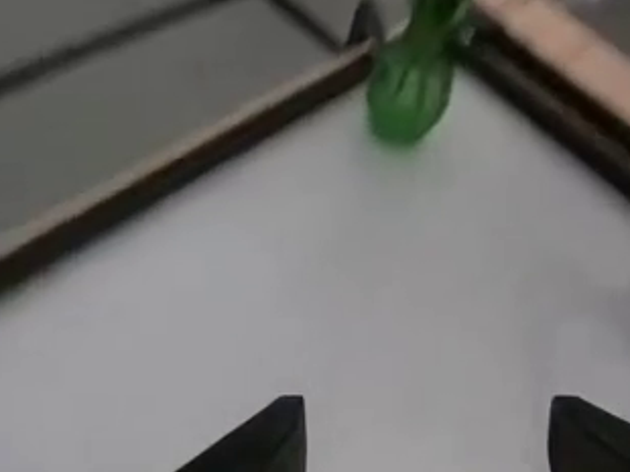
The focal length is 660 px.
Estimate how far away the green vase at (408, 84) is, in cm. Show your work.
Actual span ~ 7.0 cm
Endpoints: (370, 80), (450, 90)
Span in pixels = sqrt((450 - 370)**2 + (90 - 80)**2) = 81 px
Depth = focal length * actual span / span in pixels = 660 * 7.0 / 81 = 57.0 cm
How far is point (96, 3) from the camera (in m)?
1.815
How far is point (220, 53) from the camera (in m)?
1.810
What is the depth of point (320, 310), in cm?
50.4
